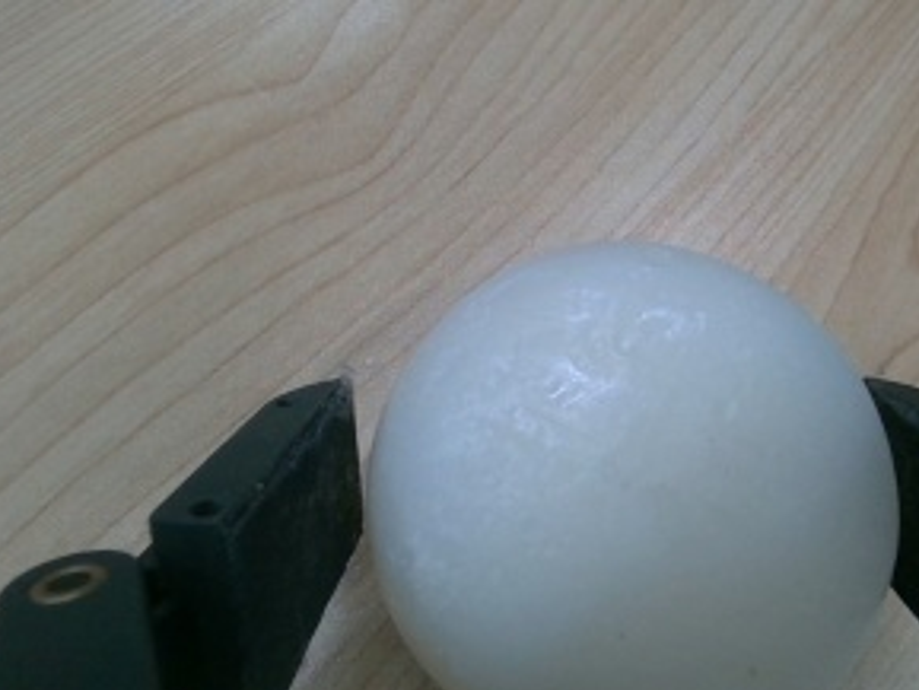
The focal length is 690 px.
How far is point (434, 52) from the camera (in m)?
0.142
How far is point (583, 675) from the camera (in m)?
0.068
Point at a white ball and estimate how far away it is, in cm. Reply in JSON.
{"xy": [631, 484], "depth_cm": 7.0}
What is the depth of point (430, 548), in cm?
7.2
